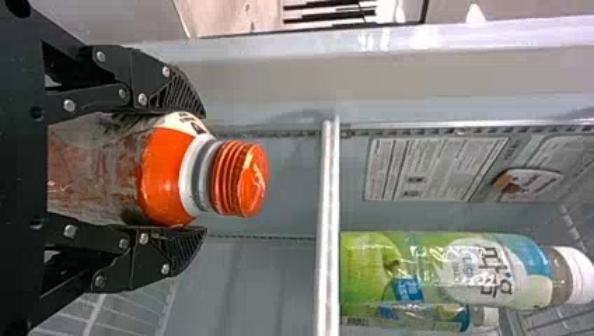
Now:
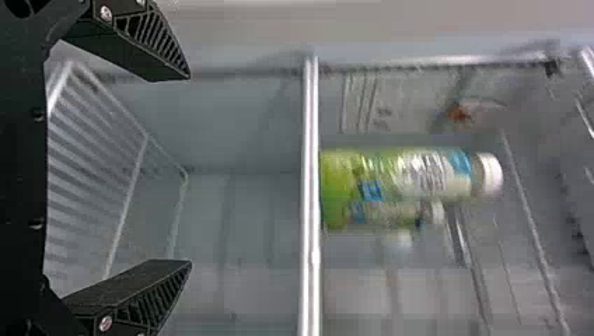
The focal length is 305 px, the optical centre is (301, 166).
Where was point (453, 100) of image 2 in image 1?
[500, 168]
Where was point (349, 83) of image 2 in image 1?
[375, 144]
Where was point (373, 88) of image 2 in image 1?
[403, 152]
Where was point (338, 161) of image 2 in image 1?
[364, 250]
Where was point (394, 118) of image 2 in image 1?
[427, 187]
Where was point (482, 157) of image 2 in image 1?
[564, 253]
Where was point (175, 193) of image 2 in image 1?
hidden
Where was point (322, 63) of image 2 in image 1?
[344, 125]
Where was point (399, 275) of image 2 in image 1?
out of view
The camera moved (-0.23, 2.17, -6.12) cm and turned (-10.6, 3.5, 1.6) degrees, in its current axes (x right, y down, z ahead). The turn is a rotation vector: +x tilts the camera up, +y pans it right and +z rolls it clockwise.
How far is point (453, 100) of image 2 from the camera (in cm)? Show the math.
Match in image 1: (500, 168)
Lens distortion: small
Without the rotation = (500, 168) rotated by (10.6, -3.5, -1.6) degrees = (477, 107)
Parallax in x = 477 - 453 = 24 px
Pixels from centre = 477 - 301 = 176 px
Depth = (focal length × move right - pixels from centre × move ahead) / parallax = (305 × (-0.23) - 176 × (-6.12)) / 24 = (-70.15 - (-1077.12)) / 24 = 1006.97 / 24 = 42.0 cm
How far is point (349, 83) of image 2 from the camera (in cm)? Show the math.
Match in image 1: (375, 144)
Lens distortion: small
Without the rotation = (375, 144) rotated by (10.6, -3.5, -1.6) degrees = (356, 85)
Parallax in x = 356 - 349 = 7 px, too small to triangulate
Depth by eye ≈ 39.4 cm
